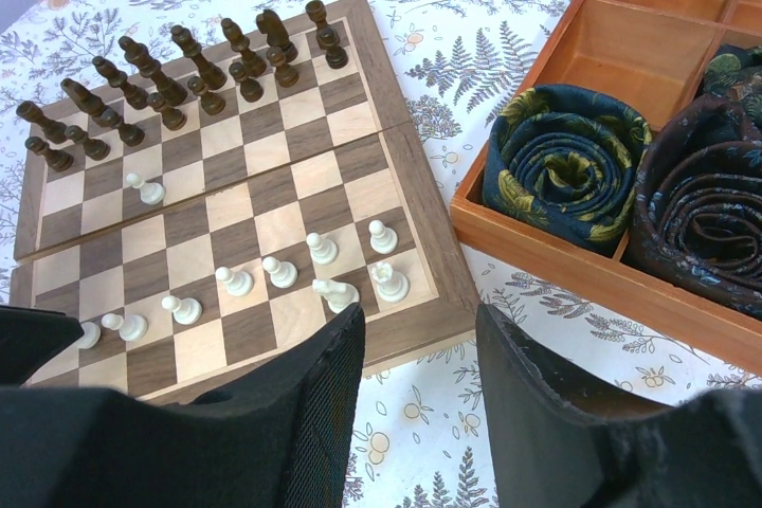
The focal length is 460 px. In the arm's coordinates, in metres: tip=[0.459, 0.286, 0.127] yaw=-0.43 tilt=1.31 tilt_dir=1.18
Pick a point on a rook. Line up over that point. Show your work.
Rook: pixel (58, 159)
Going straight down, the gripper lands at: (458, 381)
Gap right in the image ~ -0.282 m
Gap up in the image ~ 0.160 m
Image right, in the arm's axes = (cos(yaw), sin(yaw)) = (cos(-0.43), sin(-0.43)) = (0.909, -0.417)
Image up, in the arm's axes = (-sin(yaw), cos(yaw)) = (0.417, 0.909)
Move = gap right * image right + gap up * image up = -0.282 * (0.909, -0.417) + 0.160 * (0.417, 0.909) = (-0.190, 0.263) m
New position = tip + move = (0.459, 0.286) + (-0.190, 0.263) = (0.269, 0.549) m
Length of the move = sqrt((-0.190)**2 + 0.263**2) = 0.324 m
Lined up to begin with (within 0.02 m)? 0.324 >= 0.02, so no
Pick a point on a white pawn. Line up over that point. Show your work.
White pawn: pixel (152, 191)
Going straight down, the gripper lands at: (458, 381)
Gap right in the image ~ -0.198 m
Gap up in the image ~ 0.125 m
Image right, in the arm's axes = (cos(yaw), sin(yaw)) = (cos(-0.43), sin(-0.43)) = (0.909, -0.417)
Image up, in the arm's axes = (-sin(yaw), cos(yaw)) = (0.417, 0.909)
Move = gap right * image right + gap up * image up = -0.198 * (0.909, -0.417) + 0.125 * (0.417, 0.909) = (-0.128, 0.196) m
New position = tip + move = (0.459, 0.286) + (-0.128, 0.196) = (0.331, 0.482) m
Length of the move = sqrt((-0.128)**2 + 0.196**2) = 0.234 m
Lined up to begin with (within 0.02 m)? 0.234 >= 0.02, so no
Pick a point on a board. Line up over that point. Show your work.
Board: pixel (233, 217)
Going straight down, the gripper lands at: (458, 381)
Gap right in the image ~ -0.138 m
Gap up in the image ~ 0.103 m
Image right, in the arm's axes = (cos(yaw), sin(yaw)) = (cos(-0.43), sin(-0.43)) = (0.909, -0.417)
Image up, in the arm's axes = (-sin(yaw), cos(yaw)) = (0.417, 0.909)
Move = gap right * image right + gap up * image up = -0.138 * (0.909, -0.417) + 0.103 * (0.417, 0.909) = (-0.082, 0.151) m
New position = tip + move = (0.459, 0.286) + (-0.082, 0.151) = (0.377, 0.437) m
Length of the move = sqrt((-0.082)**2 + 0.151**2) = 0.172 m
Lined up to begin with (within 0.02 m)? 0.172 >= 0.02, so no
